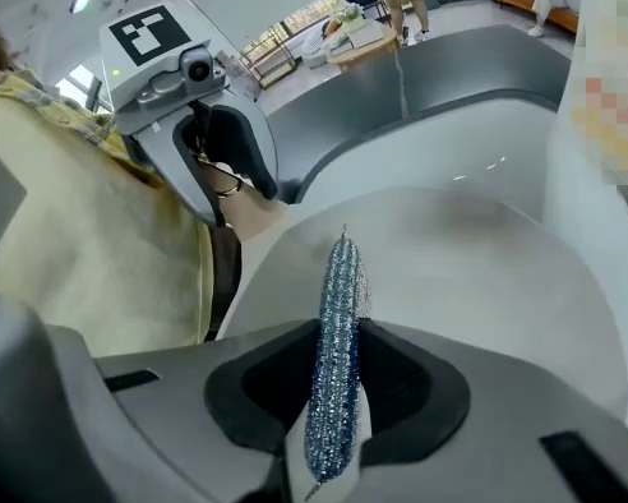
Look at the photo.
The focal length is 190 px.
Pixel (291, 176) sits 22.1 centimetres from the camera.
The depth at pixel (426, 128) is 15.1 centimetres.
Of the cream round pan located at (481, 268) and the flat blue glittery scrubber located at (338, 281), the camera is farther from the cream round pan.
The picture puts pixel (165, 164) at a depth of 11.5 centimetres.
From the viewpoint of this photo, pixel (406, 152) is 17.0 centimetres away.
Going straight from the flat blue glittery scrubber located at (338, 281) to the cream round pan located at (481, 268) covers 17.7 centimetres.
A string stretched from pixel (318, 361) to pixel (285, 331) would measure 2.3 centimetres.
Checking pixel (318, 361) against pixel (309, 148), the farther from the camera turns out to be pixel (309, 148).
